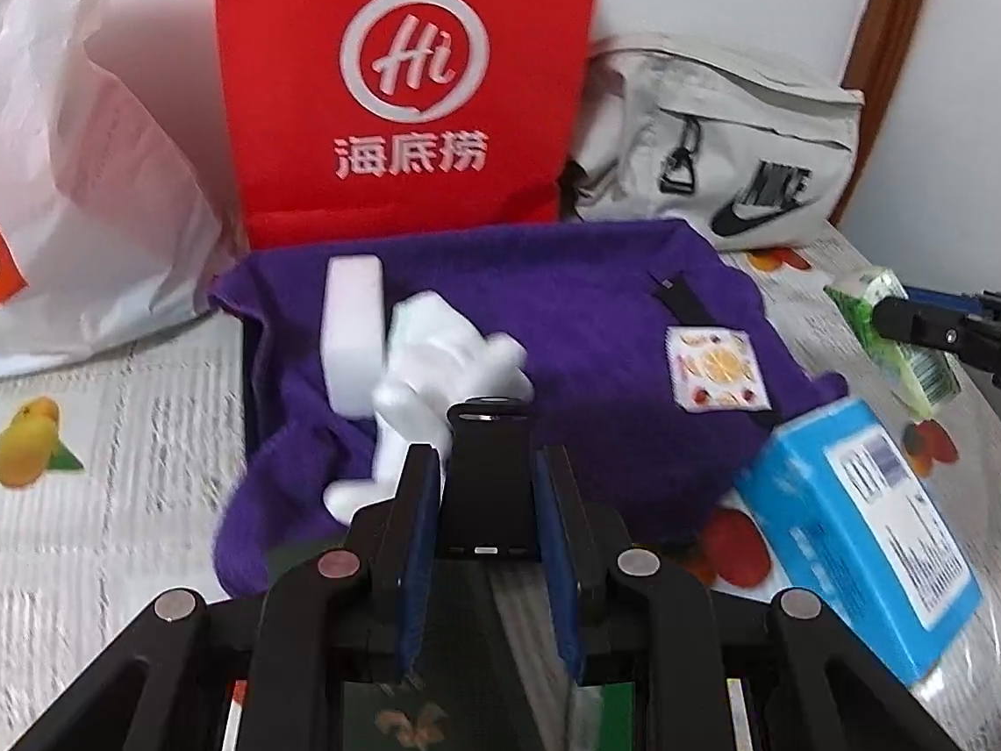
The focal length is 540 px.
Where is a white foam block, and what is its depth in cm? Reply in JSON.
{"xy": [353, 303], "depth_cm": 27.3}
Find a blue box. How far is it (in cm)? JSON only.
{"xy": [855, 532], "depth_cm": 20.1}
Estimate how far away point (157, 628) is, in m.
0.06
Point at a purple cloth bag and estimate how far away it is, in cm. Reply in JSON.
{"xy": [573, 290], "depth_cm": 38.7}
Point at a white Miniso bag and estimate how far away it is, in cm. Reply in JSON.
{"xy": [32, 224], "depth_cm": 18.6}
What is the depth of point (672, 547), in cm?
25.2
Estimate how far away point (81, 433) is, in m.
0.24
